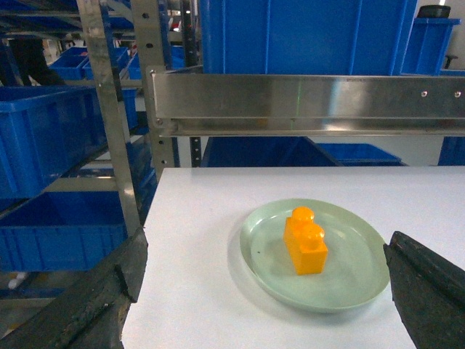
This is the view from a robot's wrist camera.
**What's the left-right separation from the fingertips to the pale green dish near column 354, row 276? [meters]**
Roughly 0.124 m to the right for the pale green dish near column 354, row 276.

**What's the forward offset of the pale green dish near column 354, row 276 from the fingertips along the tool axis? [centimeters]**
The pale green dish near column 354, row 276: 15.7 cm.

